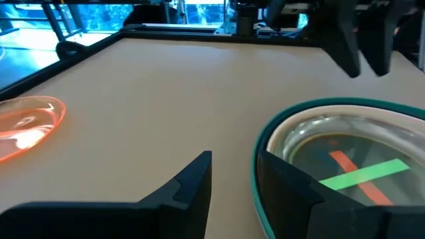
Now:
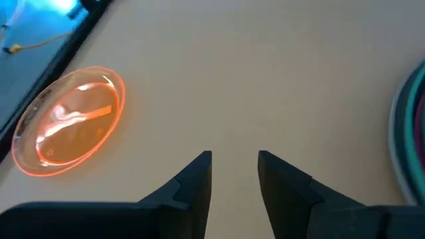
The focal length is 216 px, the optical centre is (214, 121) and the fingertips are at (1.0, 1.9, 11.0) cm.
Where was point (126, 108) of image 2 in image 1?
[60, 129]
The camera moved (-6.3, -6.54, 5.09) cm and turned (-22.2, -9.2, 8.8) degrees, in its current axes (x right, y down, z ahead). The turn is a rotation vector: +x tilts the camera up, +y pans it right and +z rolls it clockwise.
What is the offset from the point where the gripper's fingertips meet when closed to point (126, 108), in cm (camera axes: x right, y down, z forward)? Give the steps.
Match in image 1: (60, 129)
Lens distortion: small
With the camera's turn undone = (60, 129) rotated by (22.2, 9.2, -8.8) degrees = (99, 66)
Disparity in y = 66 - 108 = -42 px
Pixels from centre = 66 - 121 = -55 px
Depth = (focal length * move down - pixels from centre * move ahead) / disparity = (216 * (-6.54) - (-55) * 5.09) / (-42) = (-1412.64 - (-279.95)) / (-42) = -1132.69 / (-42) = 27.0 cm
Right of the camera = (x - centre x) * depth / focal length = (126 - 214) * 27.0 / 216 = -11.0 cm
Down from the camera = (y - centre y) * depth / focal length = (108 - 121) * 27.0 / 216 = -1.6 cm
From the fingertips = (right, down, depth) - fingertips = (-11.0, -1.6, 27.0) - (1.0, 1.9, 11.0) = (-12.0, -3.5, 16.0) cm
Would closing now pinch that exact spot? no
